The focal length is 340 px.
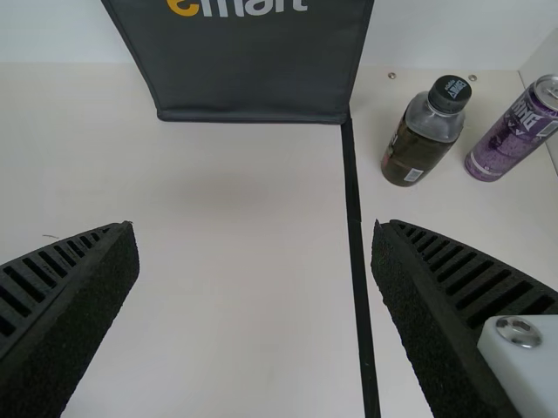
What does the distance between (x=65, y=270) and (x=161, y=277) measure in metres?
0.37

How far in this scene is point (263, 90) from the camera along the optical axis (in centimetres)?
48.9

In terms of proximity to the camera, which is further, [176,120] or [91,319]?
[176,120]

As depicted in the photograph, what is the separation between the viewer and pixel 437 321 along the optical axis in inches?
2.79

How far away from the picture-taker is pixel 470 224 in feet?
1.56

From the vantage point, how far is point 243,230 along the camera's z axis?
1.524ft

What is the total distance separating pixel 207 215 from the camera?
47.3 centimetres

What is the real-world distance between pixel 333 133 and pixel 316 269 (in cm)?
22.0

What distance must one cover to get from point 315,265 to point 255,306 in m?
0.09

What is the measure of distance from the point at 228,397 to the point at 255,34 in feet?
1.38

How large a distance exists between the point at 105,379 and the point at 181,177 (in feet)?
0.89

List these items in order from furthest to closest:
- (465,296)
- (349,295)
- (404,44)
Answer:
(404,44) → (349,295) → (465,296)

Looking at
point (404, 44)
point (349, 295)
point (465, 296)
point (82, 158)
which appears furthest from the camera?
point (404, 44)

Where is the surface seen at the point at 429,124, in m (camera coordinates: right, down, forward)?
(0.168, -0.095, 0.382)

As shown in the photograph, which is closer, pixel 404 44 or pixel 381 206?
pixel 381 206

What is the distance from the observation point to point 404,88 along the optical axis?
58.2 cm

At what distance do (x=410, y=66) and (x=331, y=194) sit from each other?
304 millimetres

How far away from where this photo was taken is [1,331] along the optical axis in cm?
6.8

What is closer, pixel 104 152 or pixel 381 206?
pixel 381 206

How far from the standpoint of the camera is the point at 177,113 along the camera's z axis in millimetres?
532

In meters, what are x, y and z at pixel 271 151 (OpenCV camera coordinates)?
(-0.012, -0.087, 0.520)

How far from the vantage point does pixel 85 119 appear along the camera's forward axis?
541 mm

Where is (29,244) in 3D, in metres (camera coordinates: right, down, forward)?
(-0.335, 0.048, 0.453)
